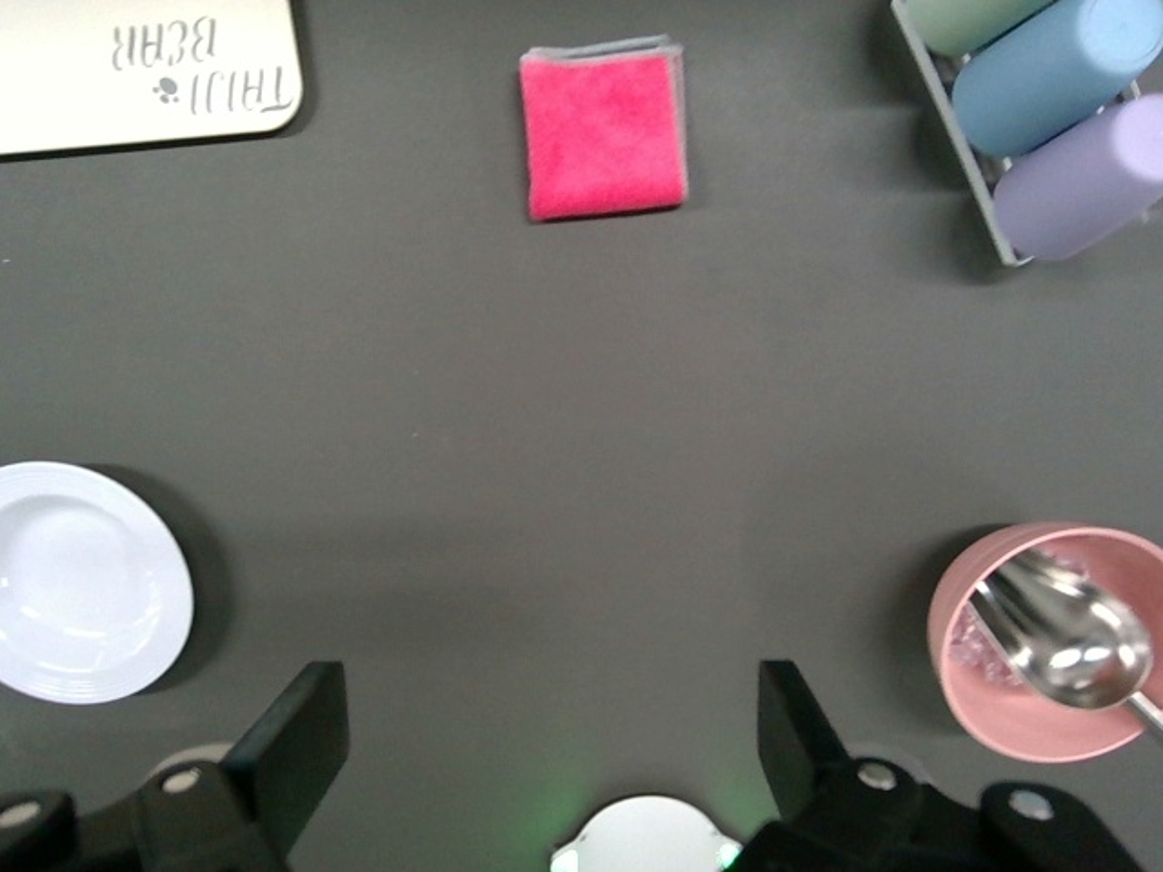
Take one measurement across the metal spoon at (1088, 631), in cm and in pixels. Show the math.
Real span ≈ 9.4 cm
Endpoints: (1045, 695), (1113, 596)
Apparent span = √((1113 - 1045)² + (695 - 596)²) = 120 px
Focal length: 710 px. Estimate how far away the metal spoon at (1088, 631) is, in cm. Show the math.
Depth = focal length × real span / apparent span = 710 × 9.4 / 120 = 55.6 cm
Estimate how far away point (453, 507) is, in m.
0.608
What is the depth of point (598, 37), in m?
0.528
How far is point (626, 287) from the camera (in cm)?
56.7
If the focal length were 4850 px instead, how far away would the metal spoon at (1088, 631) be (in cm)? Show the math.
Depth = focal length × real span / apparent span = 4850 × 9.4 / 120 = 379.9 cm
